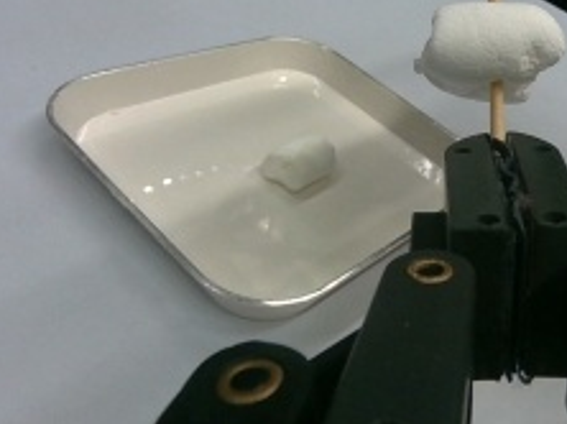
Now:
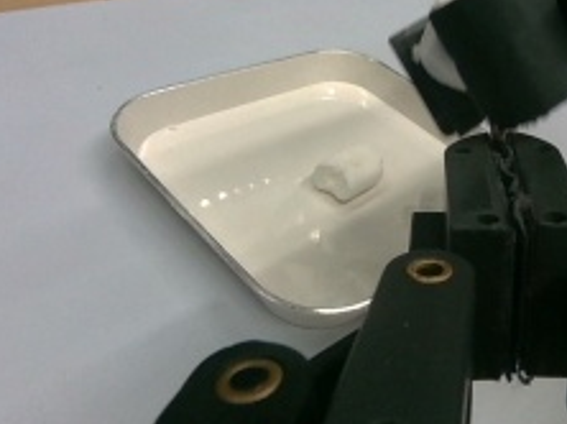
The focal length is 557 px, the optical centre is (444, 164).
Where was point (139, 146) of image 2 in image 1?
[77, 131]
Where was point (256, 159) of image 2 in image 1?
[203, 147]
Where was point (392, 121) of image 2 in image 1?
[344, 111]
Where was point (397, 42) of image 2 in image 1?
moved
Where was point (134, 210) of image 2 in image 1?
[71, 198]
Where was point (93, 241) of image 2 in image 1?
[25, 230]
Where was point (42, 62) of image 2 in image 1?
out of view
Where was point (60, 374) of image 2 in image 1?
out of view
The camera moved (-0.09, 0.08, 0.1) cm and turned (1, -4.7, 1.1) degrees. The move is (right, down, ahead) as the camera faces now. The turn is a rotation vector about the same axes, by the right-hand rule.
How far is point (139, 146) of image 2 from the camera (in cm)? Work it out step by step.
Same point in image 1: (77, 131)
Lens distortion: small
With the camera's turn undone = (77, 131) rotated by (-1, 4.7, -1.1) degrees = (139, 148)
Parallax in y = 148 − 146 = 2 px, too small to triangulate
Estimated depth ≈ 24.7 cm
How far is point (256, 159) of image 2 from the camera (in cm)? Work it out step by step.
Same point in image 1: (203, 147)
Lens distortion: small
With the camera's turn undone = (203, 147) rotated by (-1, 4.7, -1.1) degrees = (255, 161)
Parallax in y = 161 − 159 = 2 px, too small to triangulate
Estimated depth ≈ 26.2 cm
